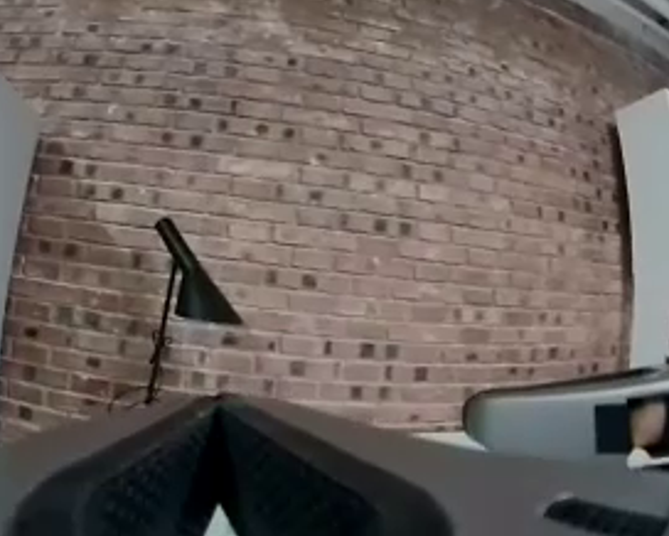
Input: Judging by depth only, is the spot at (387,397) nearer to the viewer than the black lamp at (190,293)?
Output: no
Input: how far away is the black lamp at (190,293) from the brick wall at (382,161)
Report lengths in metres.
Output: 0.676 m
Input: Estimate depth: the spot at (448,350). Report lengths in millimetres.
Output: 1127 mm
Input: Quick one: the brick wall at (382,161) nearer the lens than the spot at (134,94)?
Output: no
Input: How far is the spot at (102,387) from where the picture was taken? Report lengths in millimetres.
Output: 800 mm
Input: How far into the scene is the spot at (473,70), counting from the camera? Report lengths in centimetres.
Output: 122.8 cm
